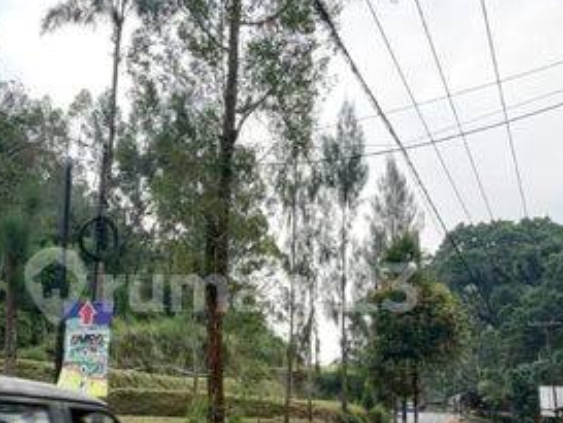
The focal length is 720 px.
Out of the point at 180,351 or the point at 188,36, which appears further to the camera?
the point at 180,351

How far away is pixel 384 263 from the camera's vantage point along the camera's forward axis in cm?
3707

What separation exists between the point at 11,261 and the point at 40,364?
6407 millimetres

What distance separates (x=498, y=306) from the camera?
235 feet

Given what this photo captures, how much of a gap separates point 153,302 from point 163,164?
22.7 meters

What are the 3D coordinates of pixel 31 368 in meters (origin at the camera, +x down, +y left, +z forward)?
(6.48, 10.36, 28.54)

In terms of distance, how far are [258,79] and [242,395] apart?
20.7 meters

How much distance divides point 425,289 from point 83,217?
793 inches

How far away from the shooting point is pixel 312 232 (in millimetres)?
33130

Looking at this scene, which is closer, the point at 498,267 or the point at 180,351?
the point at 180,351

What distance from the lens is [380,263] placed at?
124 ft

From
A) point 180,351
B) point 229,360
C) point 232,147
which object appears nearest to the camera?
point 232,147

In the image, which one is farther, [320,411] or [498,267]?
[498,267]

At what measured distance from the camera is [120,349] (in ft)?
127

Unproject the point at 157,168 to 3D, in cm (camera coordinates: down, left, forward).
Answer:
(-104, 312, 1788)

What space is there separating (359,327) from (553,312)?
28.5m

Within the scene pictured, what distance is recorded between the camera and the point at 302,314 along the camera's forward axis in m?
31.5

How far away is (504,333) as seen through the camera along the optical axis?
2520 inches

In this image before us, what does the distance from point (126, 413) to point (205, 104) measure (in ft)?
47.3

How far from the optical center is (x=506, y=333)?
209ft

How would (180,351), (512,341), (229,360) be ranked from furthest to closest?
(512,341), (180,351), (229,360)

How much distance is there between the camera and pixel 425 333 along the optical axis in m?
35.0

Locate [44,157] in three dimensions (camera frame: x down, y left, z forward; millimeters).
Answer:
(-2729, 12322, 36753)
